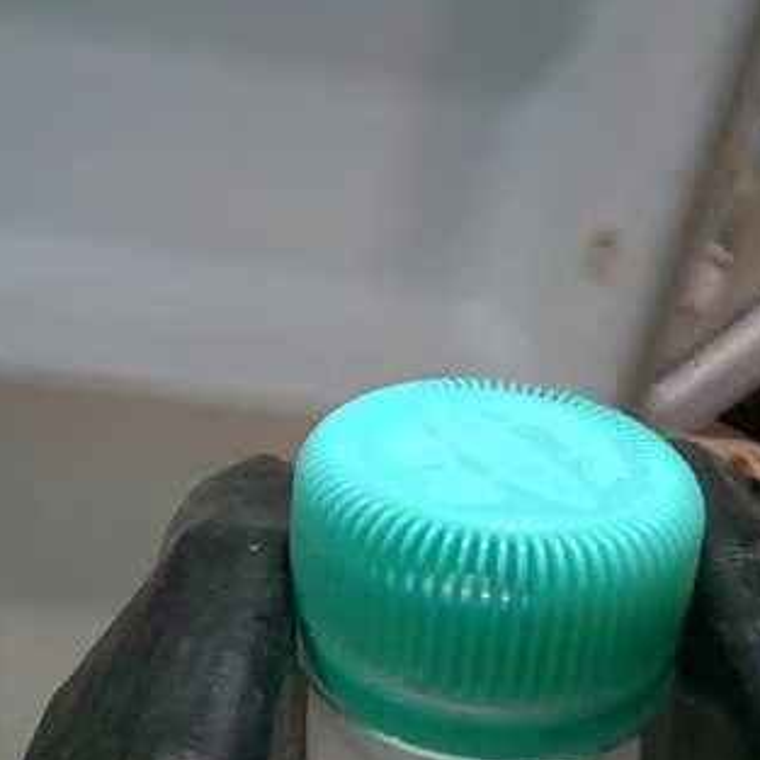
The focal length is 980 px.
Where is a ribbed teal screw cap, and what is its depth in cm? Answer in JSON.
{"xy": [498, 537], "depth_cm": 6.3}
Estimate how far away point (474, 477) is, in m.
0.07
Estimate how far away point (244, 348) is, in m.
0.29
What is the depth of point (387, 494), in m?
0.07
